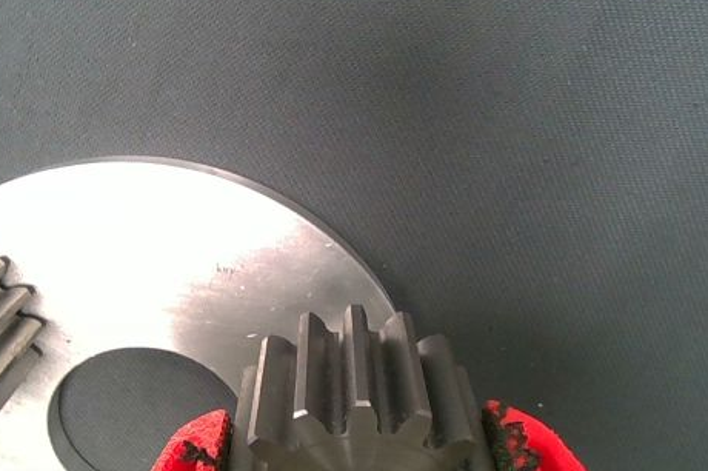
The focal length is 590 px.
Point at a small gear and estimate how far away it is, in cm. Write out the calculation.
Location: (360, 451)
Endpoints: (234, 444), (485, 444)
Span in the image = 485 - 234 = 251 px
Physical span ≈ 3.6 cm
Distance = focal length · physical span / span in the image = 590 · 3.6 / 251 = 8.5 cm
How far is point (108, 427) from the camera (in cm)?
15.5
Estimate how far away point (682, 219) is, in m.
0.139
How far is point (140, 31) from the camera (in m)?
0.119
